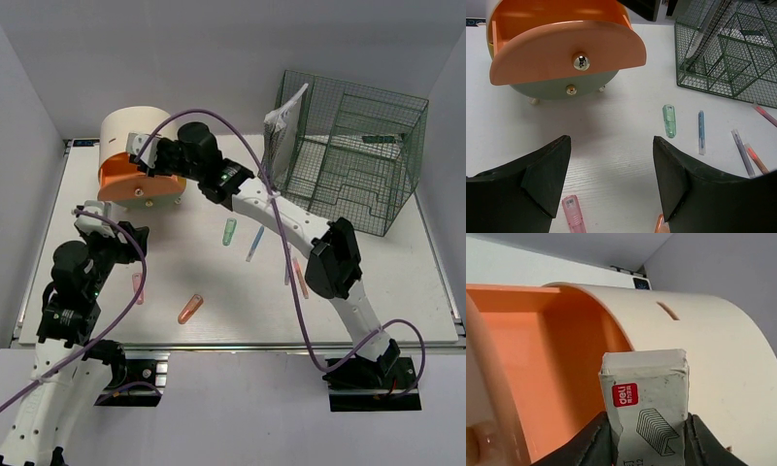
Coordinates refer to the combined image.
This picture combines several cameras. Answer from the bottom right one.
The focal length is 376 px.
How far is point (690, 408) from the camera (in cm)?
22.6
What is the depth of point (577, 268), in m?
0.569
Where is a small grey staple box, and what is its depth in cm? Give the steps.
Location: (643, 385)
Opposite edges: (609, 424), (686, 419)
Size in pixels = sqrt((686 - 609)**2 + (424 - 419)**2) = 77 px
Actual size ~ 2.8 cm
Distance from the camera = focal length * actual size / size in pixels = 376 * 2.8 / 77 = 13.7 cm
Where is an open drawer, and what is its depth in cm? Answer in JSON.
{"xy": [550, 366], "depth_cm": 25.9}
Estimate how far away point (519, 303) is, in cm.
25.2
